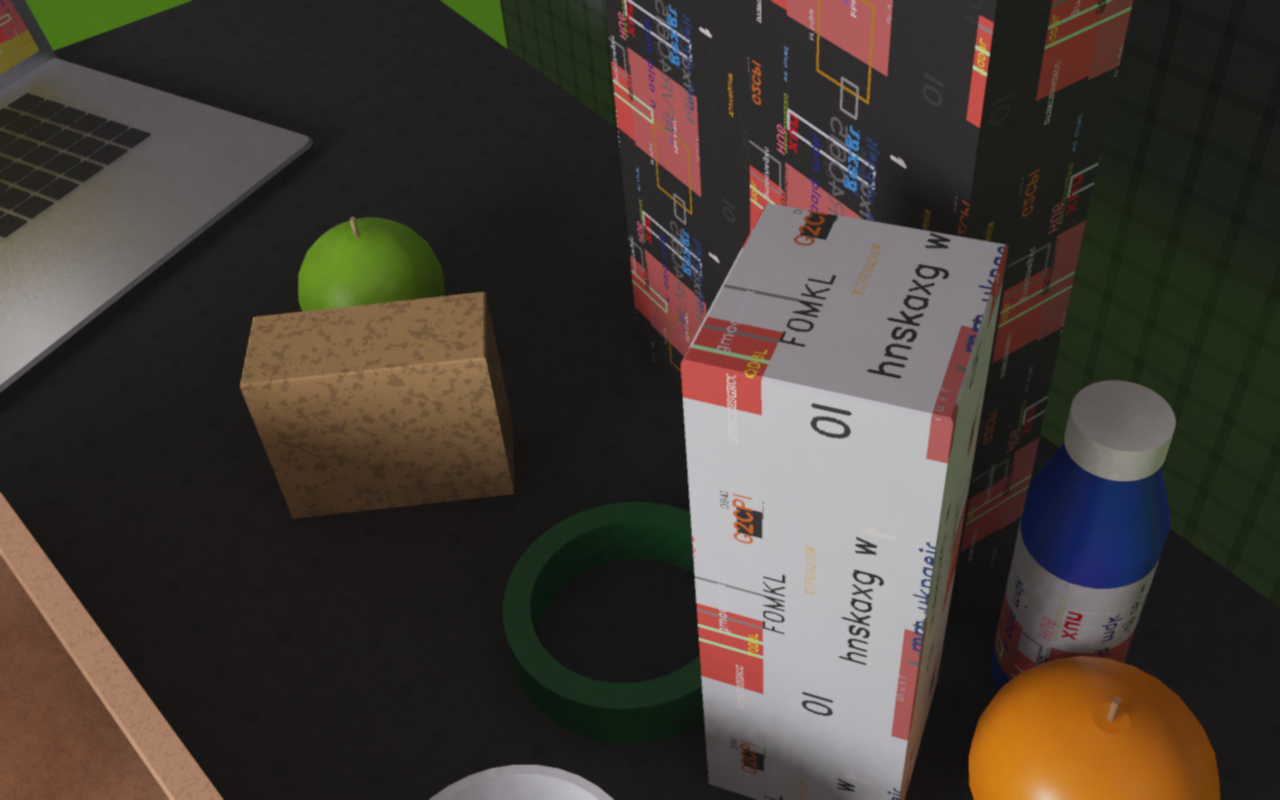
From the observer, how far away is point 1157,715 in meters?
0.398

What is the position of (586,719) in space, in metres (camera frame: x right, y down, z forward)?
(-0.020, 0.117, 0.474)

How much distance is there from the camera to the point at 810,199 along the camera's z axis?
0.439m

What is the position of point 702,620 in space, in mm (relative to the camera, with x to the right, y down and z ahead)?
(19, 67, 394)

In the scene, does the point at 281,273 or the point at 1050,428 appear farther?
the point at 1050,428

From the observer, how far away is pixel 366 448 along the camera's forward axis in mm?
543

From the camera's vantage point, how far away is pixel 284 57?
85.9 cm

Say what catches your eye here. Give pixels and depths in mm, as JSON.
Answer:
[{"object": "bottle", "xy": [1088, 534], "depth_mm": 402}]

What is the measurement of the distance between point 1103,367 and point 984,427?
277 mm

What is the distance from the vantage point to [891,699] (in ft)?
1.264

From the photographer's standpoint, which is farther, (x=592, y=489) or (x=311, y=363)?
(x=592, y=489)

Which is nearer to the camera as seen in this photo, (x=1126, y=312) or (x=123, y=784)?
(x=123, y=784)

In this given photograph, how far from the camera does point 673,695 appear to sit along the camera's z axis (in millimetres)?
466

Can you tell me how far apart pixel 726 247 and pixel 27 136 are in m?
0.504

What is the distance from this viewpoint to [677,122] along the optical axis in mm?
496

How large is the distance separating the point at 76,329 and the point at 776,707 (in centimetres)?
43.1

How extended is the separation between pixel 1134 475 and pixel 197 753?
1.148ft

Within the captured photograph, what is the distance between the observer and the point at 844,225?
35.2 cm
